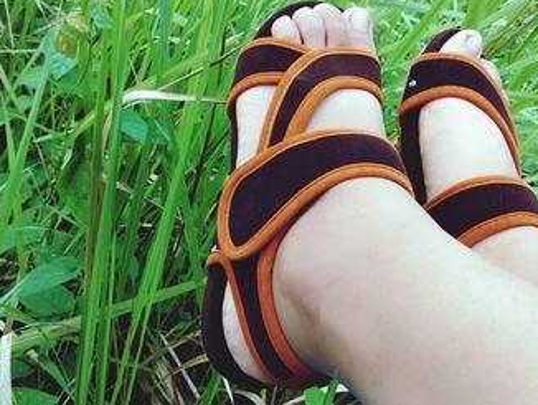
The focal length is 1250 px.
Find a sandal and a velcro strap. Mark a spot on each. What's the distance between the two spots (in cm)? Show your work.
Sandal: pixel (284, 190), depth ≈ 75.9 cm
Velcro strap: pixel (296, 184), depth ≈ 75.6 cm
Offset in the image plane ≈ 0.8 cm
Depth offset = 75.9 - 75.6 = 0.3 cm
Distance = √(offset in the image plane² + depth offset²) = √(0.8² + 0.3²) = 0.9 cm
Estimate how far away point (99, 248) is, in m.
0.681
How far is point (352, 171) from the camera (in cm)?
74.1
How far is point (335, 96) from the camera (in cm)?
84.7
